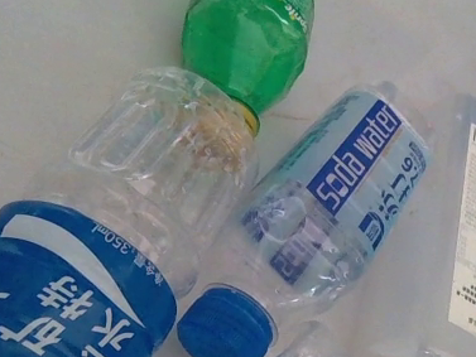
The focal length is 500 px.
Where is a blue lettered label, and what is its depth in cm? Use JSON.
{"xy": [49, 299], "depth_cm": 12.1}
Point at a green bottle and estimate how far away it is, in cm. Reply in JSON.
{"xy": [251, 8], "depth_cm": 21.2}
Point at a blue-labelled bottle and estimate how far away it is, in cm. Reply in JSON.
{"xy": [304, 235], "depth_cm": 18.6}
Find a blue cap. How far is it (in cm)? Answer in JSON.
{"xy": [226, 329], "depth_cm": 16.9}
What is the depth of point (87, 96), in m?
0.218
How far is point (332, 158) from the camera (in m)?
0.204
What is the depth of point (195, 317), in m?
0.173
